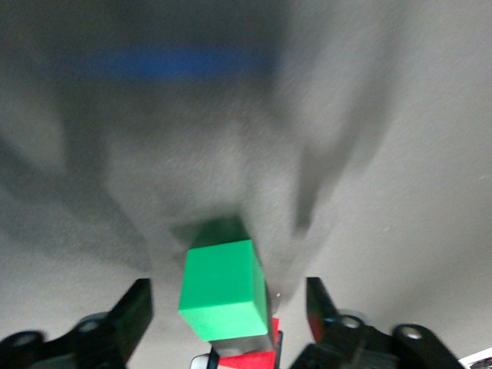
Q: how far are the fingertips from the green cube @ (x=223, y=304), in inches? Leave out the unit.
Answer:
1.4
